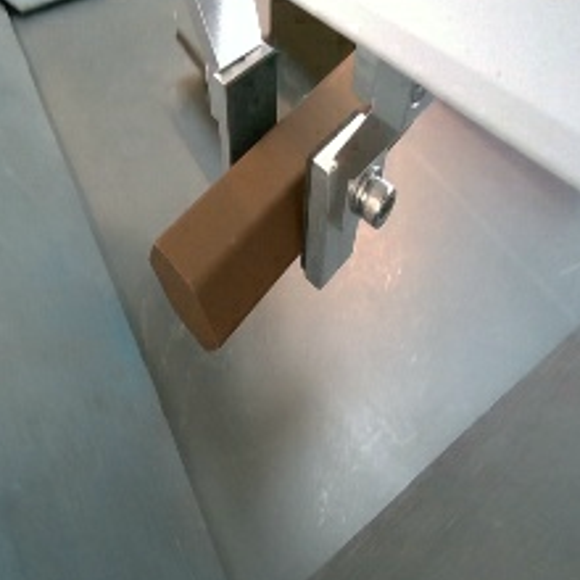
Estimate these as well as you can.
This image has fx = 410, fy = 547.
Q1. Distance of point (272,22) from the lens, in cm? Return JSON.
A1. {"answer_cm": 40.0}

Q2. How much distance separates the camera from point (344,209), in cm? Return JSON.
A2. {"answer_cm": 11.6}

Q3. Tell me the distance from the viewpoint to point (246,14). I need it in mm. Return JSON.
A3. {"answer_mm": 126}

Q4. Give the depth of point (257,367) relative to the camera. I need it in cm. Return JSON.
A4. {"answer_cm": 25.1}

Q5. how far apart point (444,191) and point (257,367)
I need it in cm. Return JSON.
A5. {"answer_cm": 18.5}

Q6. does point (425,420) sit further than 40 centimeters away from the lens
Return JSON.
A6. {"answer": false}

